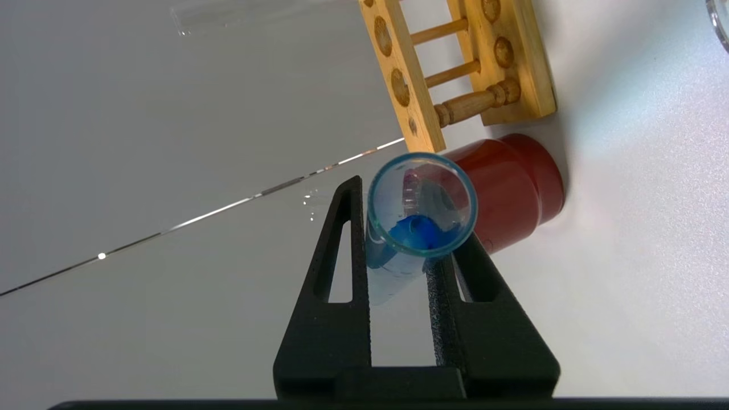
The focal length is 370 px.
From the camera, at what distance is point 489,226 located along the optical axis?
0.234 m

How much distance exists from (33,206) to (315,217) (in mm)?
276

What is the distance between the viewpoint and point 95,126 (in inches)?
14.07

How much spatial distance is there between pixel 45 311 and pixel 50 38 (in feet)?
0.872

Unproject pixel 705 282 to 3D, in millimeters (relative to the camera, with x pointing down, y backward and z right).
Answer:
(40, -181, 171)

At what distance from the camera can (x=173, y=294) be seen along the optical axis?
0.396 metres

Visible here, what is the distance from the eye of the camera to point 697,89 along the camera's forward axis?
0.499 feet

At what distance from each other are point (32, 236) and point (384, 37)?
1.269ft

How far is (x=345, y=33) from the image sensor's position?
40.7 cm

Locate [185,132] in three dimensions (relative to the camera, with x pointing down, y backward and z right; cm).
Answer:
(-7.2, -37.8, -18.1)

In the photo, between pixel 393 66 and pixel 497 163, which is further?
pixel 497 163

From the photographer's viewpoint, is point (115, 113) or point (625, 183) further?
point (115, 113)

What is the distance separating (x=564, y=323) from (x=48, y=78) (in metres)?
0.520

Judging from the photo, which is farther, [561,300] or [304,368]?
[561,300]

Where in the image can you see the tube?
(421,200)

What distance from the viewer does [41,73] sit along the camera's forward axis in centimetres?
34.1

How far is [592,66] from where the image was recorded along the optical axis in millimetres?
193

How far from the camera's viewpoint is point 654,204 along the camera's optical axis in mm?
191
